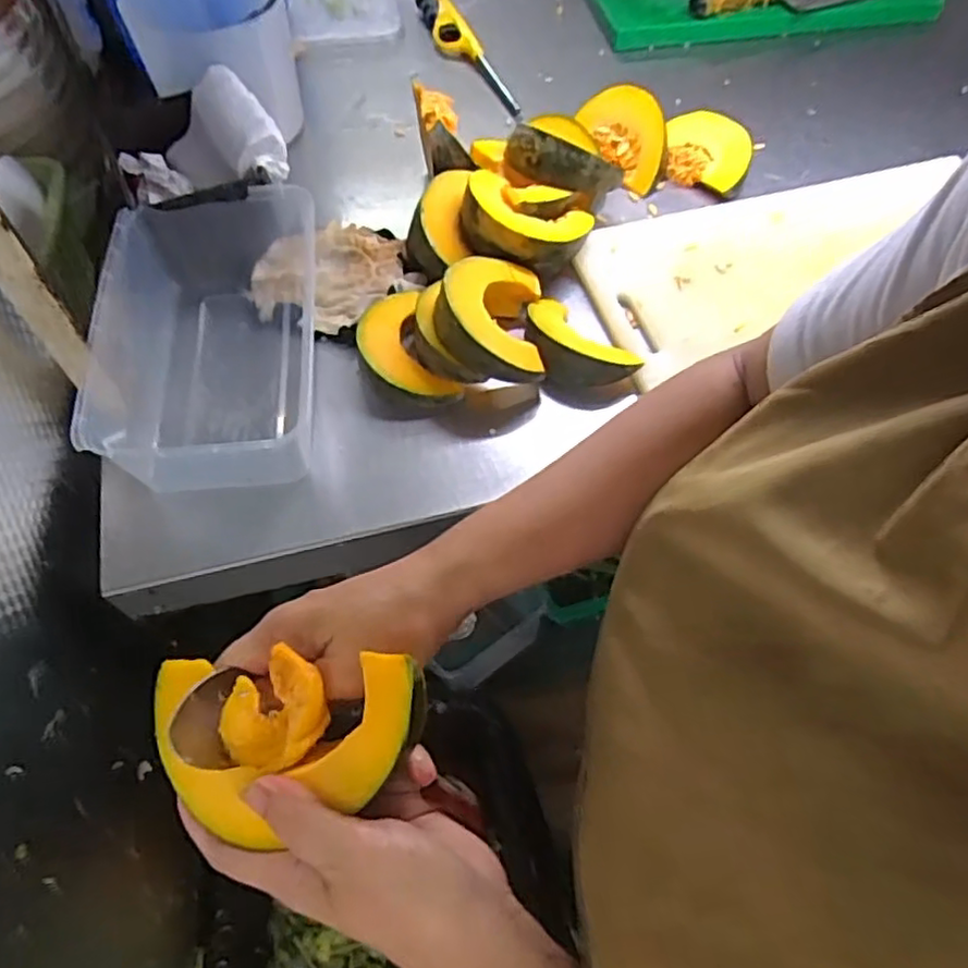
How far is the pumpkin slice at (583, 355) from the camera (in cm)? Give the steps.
Endpoints: (525, 315), (630, 388)
True size ≈ 10.8 cm
Size in the image = √((630 - 525)² + (388 - 315)²) = 128 px
Focal length ≈ 710 px
Depth = focal length × true size / size in the image = 710 × 10.8 / 128 = 59.9 cm
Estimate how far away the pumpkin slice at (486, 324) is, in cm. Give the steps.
Endpoints: (489, 258), (489, 379)
True size ≈ 10.2 cm
Size in the image = 379 - 258 = 121 px
Depth = focal length × true size / size in the image = 710 × 10.2 / 121 = 59.9 cm
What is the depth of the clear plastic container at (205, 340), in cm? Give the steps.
Endpoints: (192, 206), (192, 490)
True size ≈ 22.9 cm
Size in the image = 490 - 206 = 284 px
Depth = focal length × true size / size in the image = 710 × 22.9 / 284 = 57.2 cm
